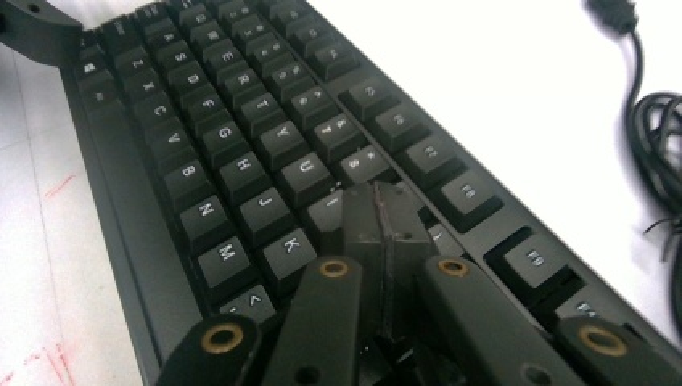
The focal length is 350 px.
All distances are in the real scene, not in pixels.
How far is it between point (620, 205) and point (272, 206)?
13.3 cm

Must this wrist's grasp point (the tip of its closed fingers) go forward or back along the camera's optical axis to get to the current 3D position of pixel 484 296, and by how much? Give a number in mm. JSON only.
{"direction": "back", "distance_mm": 52}

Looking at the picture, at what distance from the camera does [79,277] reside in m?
0.13

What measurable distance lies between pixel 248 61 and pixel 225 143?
0.175 ft

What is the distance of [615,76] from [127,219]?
0.23m

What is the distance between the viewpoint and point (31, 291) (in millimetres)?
130

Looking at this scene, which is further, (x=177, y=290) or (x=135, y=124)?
(x=135, y=124)

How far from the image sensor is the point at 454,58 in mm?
181

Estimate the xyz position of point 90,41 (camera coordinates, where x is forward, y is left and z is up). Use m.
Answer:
(0.178, 0.128, 0.078)

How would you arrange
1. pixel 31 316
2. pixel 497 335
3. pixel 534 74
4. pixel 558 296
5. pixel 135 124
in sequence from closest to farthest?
pixel 497 335, pixel 558 296, pixel 31 316, pixel 135 124, pixel 534 74

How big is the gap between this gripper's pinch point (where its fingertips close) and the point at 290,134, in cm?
4.6

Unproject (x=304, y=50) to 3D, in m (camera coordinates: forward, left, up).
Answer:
(0.160, 0.016, 0.065)

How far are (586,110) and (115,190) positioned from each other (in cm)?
20.4

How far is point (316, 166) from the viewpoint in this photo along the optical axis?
0.411ft

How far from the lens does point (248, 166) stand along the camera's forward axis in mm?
128

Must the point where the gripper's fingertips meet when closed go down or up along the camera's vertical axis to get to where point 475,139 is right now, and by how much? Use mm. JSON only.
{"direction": "up", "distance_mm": 30}

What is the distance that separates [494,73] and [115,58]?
0.19m

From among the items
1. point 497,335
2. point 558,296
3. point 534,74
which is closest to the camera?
point 497,335

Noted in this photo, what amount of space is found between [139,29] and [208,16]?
39mm

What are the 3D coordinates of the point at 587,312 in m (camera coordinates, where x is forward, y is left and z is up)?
(0.094, -0.067, -0.033)

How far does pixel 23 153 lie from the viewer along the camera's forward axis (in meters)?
0.17

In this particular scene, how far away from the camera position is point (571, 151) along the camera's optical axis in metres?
0.15

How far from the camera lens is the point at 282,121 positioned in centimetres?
14.0

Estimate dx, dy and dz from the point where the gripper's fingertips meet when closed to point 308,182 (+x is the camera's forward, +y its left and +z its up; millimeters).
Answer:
(9, 20, 10)

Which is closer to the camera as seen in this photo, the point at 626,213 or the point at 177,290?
the point at 177,290

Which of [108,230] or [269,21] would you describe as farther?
[269,21]

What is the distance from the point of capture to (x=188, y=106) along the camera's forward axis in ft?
0.48
